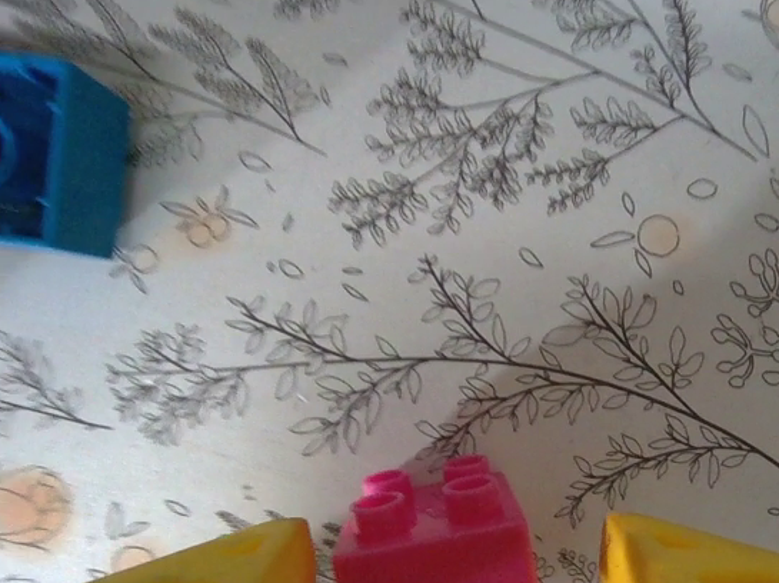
Q1. From the camera's view, which of right or left makes the statement 'the lone blue brick seen at (47, 155) lies to the ___ of the pink brick seen at (440, 569)' true?
A) left
B) right
A1. A) left

Q2. Suppose the image were accidentally flipped horizontally. Would the pink brick seen at (440, 569) then show up to the left or right of the lone blue brick seen at (47, 155)?
A) right
B) left
A2. B) left

Q3. Using top-left origin pixel coordinates, which of the lone blue brick seen at (47, 155) or the pink brick seen at (440, 569) has the minimum vertical coordinate?
A) the pink brick
B) the lone blue brick
A3. B) the lone blue brick

